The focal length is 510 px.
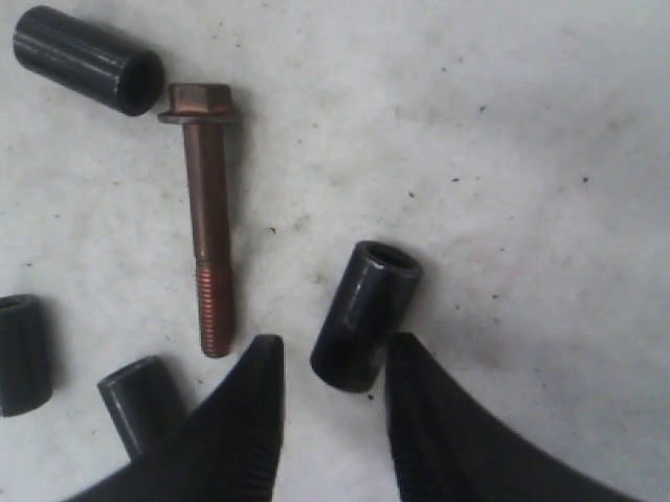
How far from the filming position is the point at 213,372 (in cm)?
15.0

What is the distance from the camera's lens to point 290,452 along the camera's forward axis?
148mm

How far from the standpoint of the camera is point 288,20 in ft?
0.410

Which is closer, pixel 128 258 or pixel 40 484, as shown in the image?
pixel 128 258

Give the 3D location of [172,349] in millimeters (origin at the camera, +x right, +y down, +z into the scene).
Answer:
(-49, 36, 153)

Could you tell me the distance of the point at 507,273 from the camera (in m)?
0.123

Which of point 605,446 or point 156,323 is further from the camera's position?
point 156,323

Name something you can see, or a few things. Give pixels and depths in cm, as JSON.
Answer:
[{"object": "loose bolt", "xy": [207, 220], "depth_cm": 13.1}, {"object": "sleeve", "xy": [370, 303], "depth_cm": 12.0}]

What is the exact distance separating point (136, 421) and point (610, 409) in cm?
12.2

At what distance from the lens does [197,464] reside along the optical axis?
0.068m

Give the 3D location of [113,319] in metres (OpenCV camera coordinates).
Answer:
(-0.068, 0.028, 0.156)

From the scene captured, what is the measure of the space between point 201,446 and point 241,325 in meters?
0.073

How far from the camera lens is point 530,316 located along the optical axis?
4.84 inches

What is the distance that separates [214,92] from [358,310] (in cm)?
6.2

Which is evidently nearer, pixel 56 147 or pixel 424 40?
pixel 424 40

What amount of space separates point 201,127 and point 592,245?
9.5 centimetres

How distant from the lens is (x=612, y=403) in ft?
0.400

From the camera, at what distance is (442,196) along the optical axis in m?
0.123
